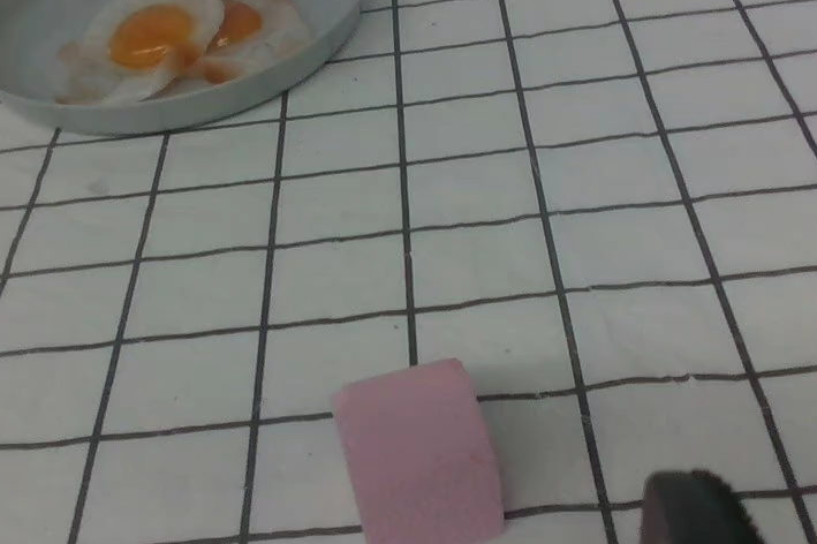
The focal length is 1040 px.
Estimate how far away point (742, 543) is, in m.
0.096
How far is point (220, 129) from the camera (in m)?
0.428
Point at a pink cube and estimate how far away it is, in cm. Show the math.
Pixel: (408, 414)
Opposite edges: (352, 479), (489, 444)
Size in pixels = sqrt((489 - 352)^2 + (479 - 444)^2) = 141 px
Actual size: about 3.4 cm
Depth = focal length * actual size / size in pixels = 1040 * 3.4 / 141 = 25.1 cm
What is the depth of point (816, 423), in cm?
28.3
